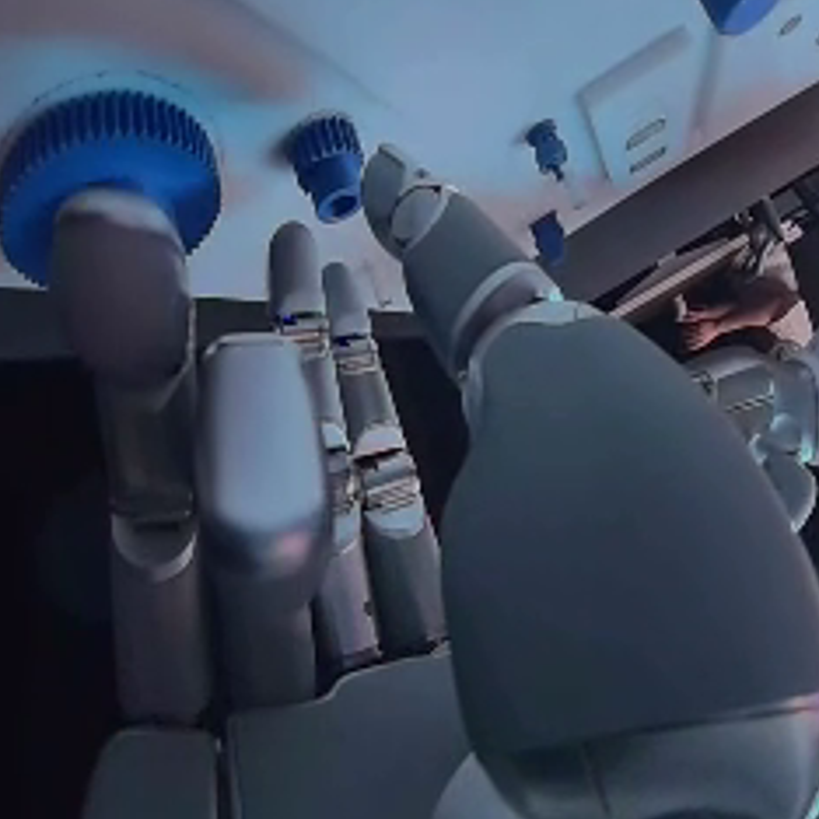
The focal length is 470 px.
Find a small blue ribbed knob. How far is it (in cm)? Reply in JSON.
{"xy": [323, 166], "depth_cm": 12.9}
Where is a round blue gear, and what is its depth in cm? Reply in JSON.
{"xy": [106, 166], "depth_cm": 8.6}
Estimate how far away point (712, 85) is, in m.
0.200
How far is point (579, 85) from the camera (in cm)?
17.1
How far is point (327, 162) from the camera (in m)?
0.129
